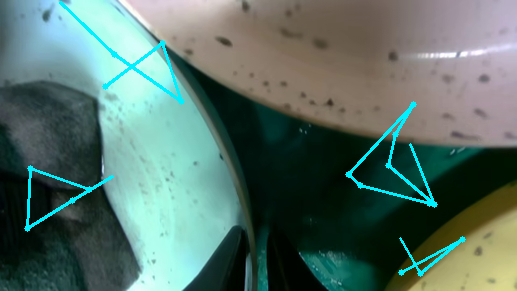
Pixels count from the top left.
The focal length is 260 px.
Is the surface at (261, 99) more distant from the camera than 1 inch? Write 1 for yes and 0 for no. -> 1
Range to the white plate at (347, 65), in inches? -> It's 2.7 inches away.
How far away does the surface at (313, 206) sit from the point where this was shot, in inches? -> About 3.5 inches from the camera.
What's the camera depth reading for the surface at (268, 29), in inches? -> I'd estimate 2.8 inches.
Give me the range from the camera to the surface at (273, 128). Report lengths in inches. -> About 3.3 inches.
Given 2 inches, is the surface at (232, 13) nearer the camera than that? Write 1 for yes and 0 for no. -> 0
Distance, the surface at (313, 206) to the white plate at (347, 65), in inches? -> Around 1.8 inches.
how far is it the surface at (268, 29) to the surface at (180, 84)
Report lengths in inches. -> Roughly 1.3 inches.
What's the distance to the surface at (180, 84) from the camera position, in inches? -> About 3.4 inches.
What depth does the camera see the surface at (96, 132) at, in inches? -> It's 4.0 inches away.
